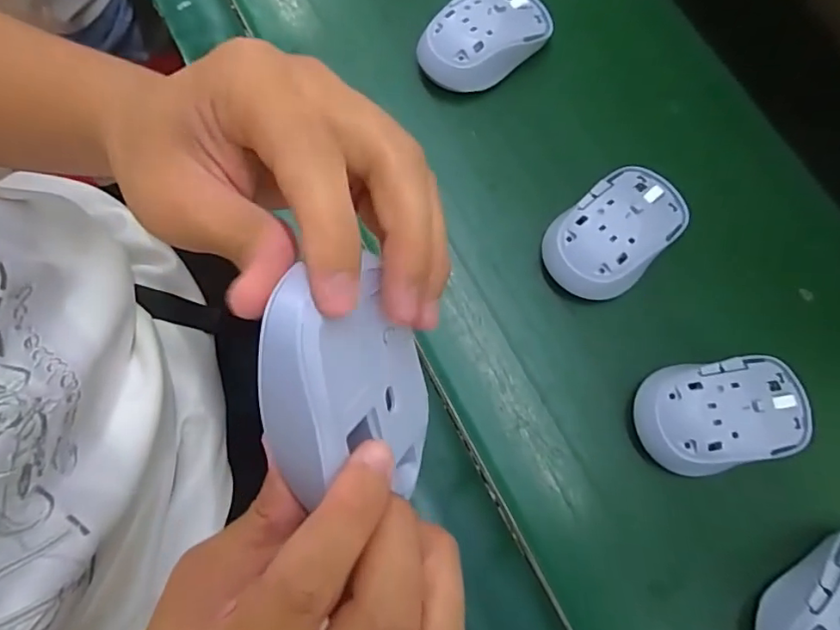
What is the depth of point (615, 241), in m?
0.333
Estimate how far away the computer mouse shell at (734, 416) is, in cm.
31.5
